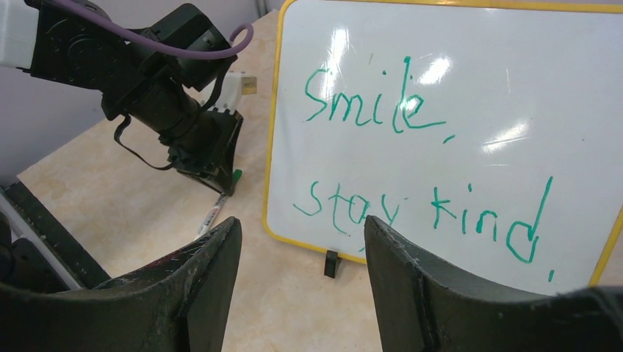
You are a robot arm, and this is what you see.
How far forward of the tool tip is the marker at pixel (213, 215), along the tool axis in mm? Return JSON.
Answer: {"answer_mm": 174}
What's the lateral misalignment of the marker at pixel (213, 215) relative to the jaws in mm? Return JSON. Positive means right.
Answer: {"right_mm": -137}
